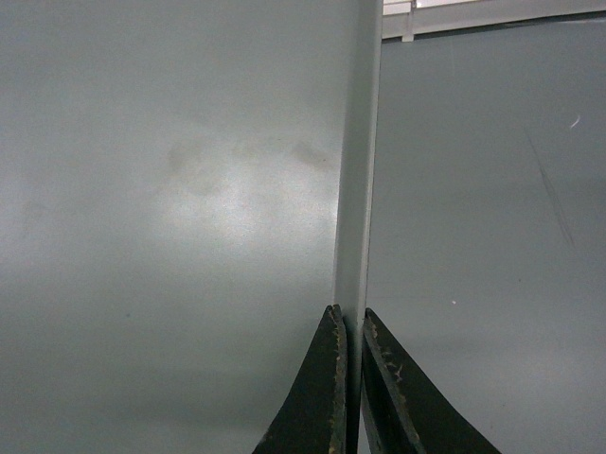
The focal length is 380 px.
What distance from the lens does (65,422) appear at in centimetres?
11.8

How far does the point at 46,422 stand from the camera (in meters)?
0.12

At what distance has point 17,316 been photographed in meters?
0.13

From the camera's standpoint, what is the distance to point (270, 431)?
6.1 centimetres

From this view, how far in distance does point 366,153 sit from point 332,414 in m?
0.08

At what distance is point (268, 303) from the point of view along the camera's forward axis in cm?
11.0

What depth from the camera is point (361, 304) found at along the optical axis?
0.301 ft

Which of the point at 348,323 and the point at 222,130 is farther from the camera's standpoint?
the point at 222,130

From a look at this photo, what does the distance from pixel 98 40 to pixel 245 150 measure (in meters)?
0.08

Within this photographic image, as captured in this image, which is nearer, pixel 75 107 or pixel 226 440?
pixel 226 440

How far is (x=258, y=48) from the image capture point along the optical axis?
0.425ft

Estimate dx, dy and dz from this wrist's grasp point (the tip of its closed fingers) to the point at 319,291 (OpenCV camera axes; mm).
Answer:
(-6, -6, 8)

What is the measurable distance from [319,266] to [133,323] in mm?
59

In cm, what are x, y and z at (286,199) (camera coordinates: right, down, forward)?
(-0.7, -1.1, 11.6)

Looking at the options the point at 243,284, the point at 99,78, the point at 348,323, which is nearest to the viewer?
the point at 348,323

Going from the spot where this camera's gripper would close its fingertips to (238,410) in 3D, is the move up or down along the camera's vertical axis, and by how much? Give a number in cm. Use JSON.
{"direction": "down", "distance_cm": 2.7}

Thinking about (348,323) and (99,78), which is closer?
(348,323)

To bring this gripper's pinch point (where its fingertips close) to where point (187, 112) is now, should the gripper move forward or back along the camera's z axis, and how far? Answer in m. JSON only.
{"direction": "forward", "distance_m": 0.027}

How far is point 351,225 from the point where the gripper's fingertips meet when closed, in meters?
0.03

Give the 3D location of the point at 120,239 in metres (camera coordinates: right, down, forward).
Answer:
(-0.060, 0.002, 0.121)

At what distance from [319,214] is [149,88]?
7.7cm

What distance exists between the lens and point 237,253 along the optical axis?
115mm

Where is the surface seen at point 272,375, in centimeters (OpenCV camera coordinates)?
(-1.1, 3.9, 10.6)

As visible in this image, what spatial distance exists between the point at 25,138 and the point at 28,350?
76 mm

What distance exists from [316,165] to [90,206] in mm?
76

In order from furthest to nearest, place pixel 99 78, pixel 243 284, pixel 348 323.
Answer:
pixel 99 78 → pixel 243 284 → pixel 348 323

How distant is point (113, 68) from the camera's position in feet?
0.45
